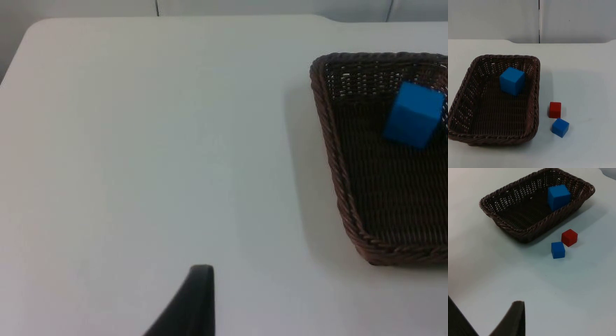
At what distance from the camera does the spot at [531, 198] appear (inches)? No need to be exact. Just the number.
27

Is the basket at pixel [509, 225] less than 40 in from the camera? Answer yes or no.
yes

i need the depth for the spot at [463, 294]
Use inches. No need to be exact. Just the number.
18

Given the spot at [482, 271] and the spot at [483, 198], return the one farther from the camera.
spot at [483, 198]

